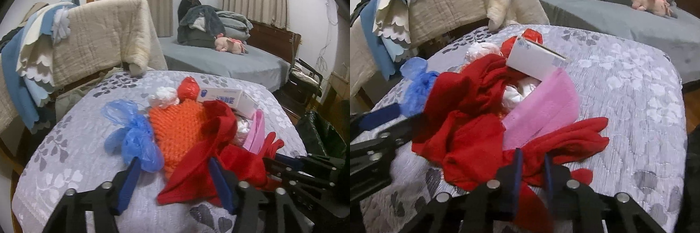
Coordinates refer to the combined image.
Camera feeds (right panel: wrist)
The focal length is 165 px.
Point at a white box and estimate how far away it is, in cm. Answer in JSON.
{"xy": [532, 58], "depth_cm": 14.2}
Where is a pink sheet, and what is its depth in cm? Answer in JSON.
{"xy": [545, 104], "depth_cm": 13.5}
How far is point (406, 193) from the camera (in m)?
0.126
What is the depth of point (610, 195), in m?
0.110
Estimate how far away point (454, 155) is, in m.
0.118
